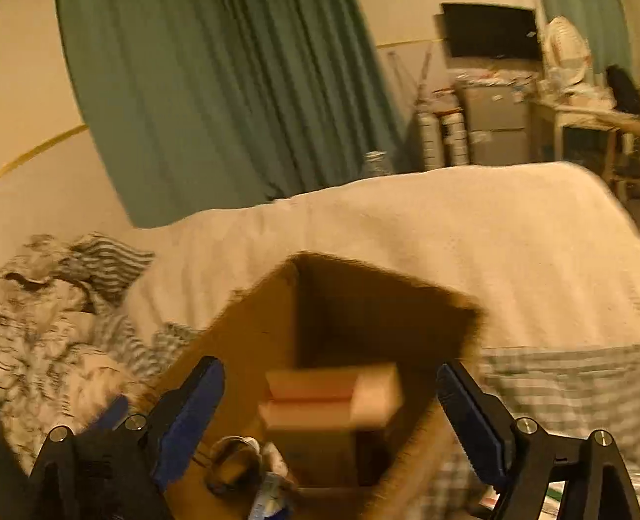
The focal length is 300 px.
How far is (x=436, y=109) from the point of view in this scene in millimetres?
1672

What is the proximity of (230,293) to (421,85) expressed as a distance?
2.099m

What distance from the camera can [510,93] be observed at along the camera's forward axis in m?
1.449

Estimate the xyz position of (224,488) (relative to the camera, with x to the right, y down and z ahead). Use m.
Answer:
(-0.105, 0.239, 0.243)

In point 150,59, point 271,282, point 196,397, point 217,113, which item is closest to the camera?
point 196,397

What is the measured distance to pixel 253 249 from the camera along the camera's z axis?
23.28 inches

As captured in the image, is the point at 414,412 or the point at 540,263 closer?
the point at 414,412

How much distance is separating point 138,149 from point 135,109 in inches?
7.62

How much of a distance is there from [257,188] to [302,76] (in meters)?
0.963

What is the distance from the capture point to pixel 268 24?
6.020 feet

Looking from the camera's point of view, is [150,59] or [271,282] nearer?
[271,282]

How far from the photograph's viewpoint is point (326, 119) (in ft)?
7.336

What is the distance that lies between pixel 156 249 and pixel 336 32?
2010 millimetres

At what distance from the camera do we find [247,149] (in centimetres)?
200.4

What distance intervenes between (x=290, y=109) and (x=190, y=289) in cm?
207.8

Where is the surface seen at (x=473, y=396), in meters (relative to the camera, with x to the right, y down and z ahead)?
(0.052, 0.046, 0.086)

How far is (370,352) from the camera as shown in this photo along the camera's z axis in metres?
0.354

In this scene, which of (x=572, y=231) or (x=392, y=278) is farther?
(x=572, y=231)

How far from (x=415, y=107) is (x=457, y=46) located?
0.610 m

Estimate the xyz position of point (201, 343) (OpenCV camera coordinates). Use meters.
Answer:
(-0.122, 0.084, 0.286)

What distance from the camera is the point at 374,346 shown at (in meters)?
0.341

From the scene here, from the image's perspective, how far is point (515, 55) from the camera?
1486mm

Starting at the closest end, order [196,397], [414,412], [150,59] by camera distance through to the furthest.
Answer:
[196,397]
[414,412]
[150,59]
